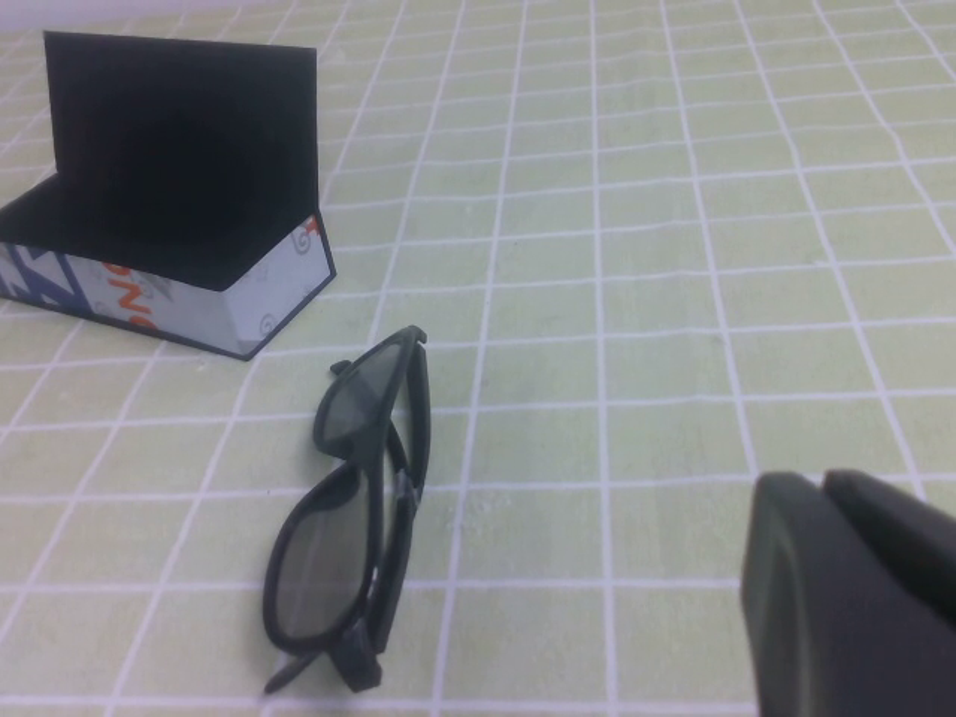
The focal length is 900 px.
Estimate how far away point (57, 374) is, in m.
0.415
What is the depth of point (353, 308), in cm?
42.4
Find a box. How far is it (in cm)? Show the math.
Position in the image: (174, 227)
Edge pixels: (160, 336), (181, 40)
Apparent span = √((181 − 160)² + (336 − 40)²) = 297 px
True span ≈ 13.4 cm
Distance from the camera = focal length × true span ÷ apparent span = 900 × 13.4 ÷ 297 = 40.6 cm
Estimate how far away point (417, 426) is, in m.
0.348
